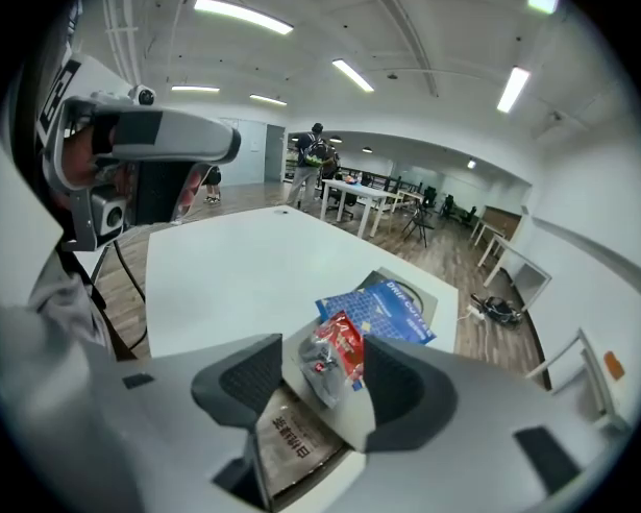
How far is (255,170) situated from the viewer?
517.8 cm

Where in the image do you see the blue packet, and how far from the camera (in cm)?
[388,307], 17.1 cm

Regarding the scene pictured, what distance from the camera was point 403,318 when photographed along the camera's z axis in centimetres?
15.9

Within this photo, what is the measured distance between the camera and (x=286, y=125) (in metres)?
4.984

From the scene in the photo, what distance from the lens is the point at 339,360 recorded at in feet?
0.383

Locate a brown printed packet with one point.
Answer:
[292,435]

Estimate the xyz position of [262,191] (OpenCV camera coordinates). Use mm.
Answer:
(-1762, -1972, 4418)

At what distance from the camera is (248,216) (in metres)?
0.563

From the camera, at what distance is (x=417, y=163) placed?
4.570m

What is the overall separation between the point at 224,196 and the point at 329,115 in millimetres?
4061

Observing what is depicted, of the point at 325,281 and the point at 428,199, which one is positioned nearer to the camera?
the point at 325,281

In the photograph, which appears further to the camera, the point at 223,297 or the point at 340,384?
the point at 223,297

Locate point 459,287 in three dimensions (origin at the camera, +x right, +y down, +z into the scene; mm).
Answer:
(1817, 398, 1652)

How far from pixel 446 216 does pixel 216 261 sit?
725.4cm

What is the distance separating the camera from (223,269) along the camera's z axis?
0.302m

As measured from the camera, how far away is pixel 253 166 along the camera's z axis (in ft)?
16.590

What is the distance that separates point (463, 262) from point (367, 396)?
3449 mm

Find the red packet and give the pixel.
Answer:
(339, 350)

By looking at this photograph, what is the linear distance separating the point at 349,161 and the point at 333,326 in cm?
653.2

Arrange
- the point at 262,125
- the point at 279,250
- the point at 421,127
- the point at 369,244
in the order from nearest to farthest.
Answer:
1. the point at 279,250
2. the point at 369,244
3. the point at 421,127
4. the point at 262,125
